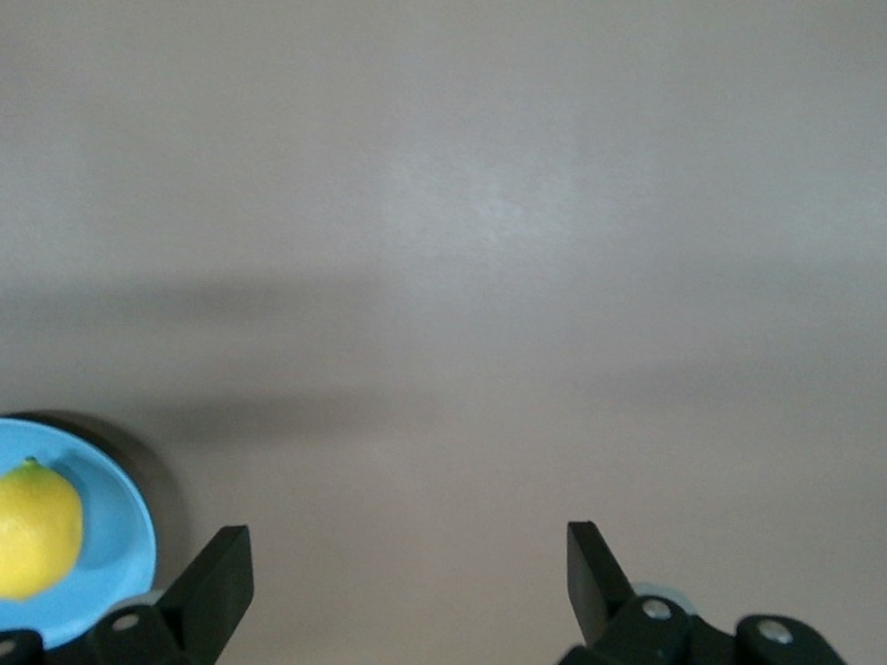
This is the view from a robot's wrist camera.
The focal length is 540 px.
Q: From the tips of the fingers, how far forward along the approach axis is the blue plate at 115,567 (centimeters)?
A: 22.3 centimeters
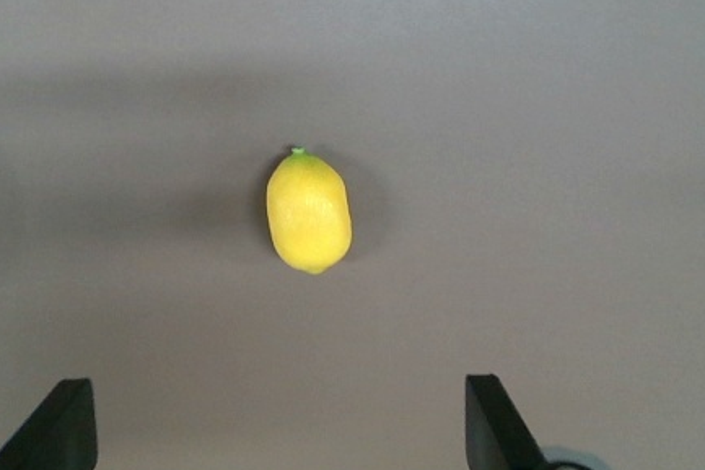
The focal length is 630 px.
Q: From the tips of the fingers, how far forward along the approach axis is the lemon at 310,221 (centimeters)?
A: 26.4 centimeters
